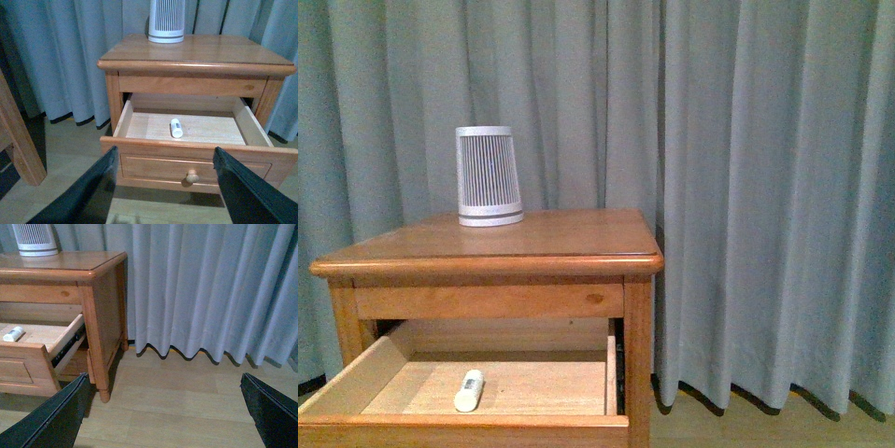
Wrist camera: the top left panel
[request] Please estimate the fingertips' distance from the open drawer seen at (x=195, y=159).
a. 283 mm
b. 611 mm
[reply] a
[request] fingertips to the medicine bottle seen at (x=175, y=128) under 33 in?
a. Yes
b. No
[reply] a
